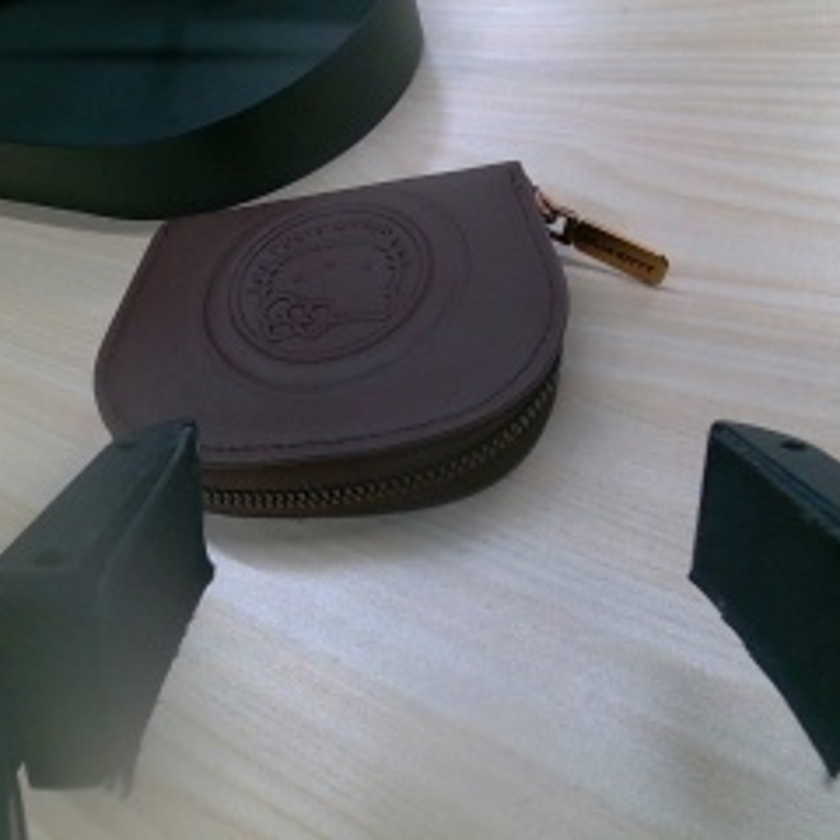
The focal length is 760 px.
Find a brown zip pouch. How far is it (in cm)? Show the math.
Position in the image: (341, 320)
Opposite edges: (100, 395), (566, 317)
Span in the image = √((566 − 100)² + (395 − 317)²) = 472 px
True span ≈ 10.4 cm
Distance = focal length × true span / span in the image = 760 × 10.4 / 472 = 16.7 cm
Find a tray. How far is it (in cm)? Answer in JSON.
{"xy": [131, 110], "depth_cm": 29.6}
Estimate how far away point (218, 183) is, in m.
0.239
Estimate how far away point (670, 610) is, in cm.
14.2
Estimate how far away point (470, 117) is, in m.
0.243
